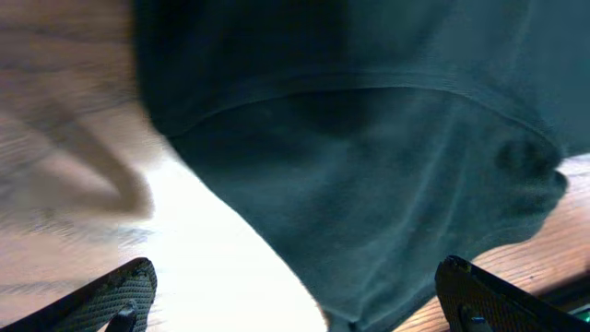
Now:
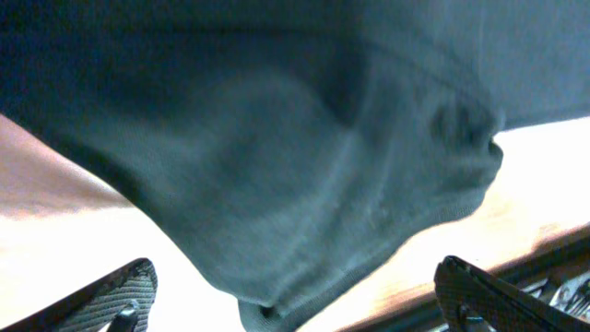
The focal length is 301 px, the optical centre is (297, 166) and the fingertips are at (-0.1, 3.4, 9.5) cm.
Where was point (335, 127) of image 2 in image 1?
[419, 164]
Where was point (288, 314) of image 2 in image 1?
[366, 329]
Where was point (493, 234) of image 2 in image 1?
[550, 255]
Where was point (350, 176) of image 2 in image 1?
[426, 204]
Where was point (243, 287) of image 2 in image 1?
[341, 305]
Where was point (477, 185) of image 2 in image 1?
[538, 210]
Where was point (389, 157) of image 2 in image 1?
[458, 187]
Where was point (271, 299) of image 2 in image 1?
[358, 315]
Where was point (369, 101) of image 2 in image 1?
[446, 140]
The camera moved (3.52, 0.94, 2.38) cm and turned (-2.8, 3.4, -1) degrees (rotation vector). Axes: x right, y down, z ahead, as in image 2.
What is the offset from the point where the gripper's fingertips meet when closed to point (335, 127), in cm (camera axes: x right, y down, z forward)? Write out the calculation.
Same point in image 1: (419, 164)
Lens distortion: small
Without the rotation = (419, 164) rotated by (2.8, -3.4, 1) degrees = (399, 151)
Disparity in x = 399 - 335 = 64 px
Pixels from centre = 399 - 297 = 102 px
Depth = (focal length * move right - pixels from centre * move ahead) / disparity = (301 * 3.52 - 102 * 2.38) / 64 = (1059.52 - 242.76) / 64 = 816.76 / 64 = 12.8 cm
Right of the camera = (x - centre x) * depth / focal length = (335 - 297) * 12.8 / 301 = 1.6 cm
Down from the camera = (y - centre y) * depth / focal length = (127 - 166) * 12.8 / 301 = -1.7 cm
Offset = (right, down, depth) - fingertips = (1.6, -1.7, 12.8) - (-0.1, 3.4, 9.5) = (1.7, -5.1, 3.3) cm
Would closing now pinch that exact spot? no
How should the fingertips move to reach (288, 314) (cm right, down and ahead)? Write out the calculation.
Same point in image 1: (366, 329)
Lens distortion: small
Without the rotation = (366, 329) rotated by (2.8, -3.4, 1) degrees = (343, 310)
Disparity in x = 343 - 288 = 55 px
Pixels from centre = 343 - 297 = 46 px
Depth = (focal length * move right - pixels from centre * move ahead) / disparity = (301 * 3.52 - 46 * 2.38) / 55 = (1059.52 - 109.48) / 55 = 950.04 / 55 = 17.3 cm
Right of the camera = (x - centre x) * depth / focal length = (288 - 297) * 17.3 / 301 = -0.5 cm
Down from the camera = (y - centre y) * depth / focal length = (314 - 166) * 17.3 / 301 = 8.5 cm
Offset = (right, down, depth) - fingertips = (-0.5, 8.5, 17.3) - (-0.1, 3.4, 9.5) = (-0.4, 5.1, 7.8) cm
Would closing now pinch that exact spot? no
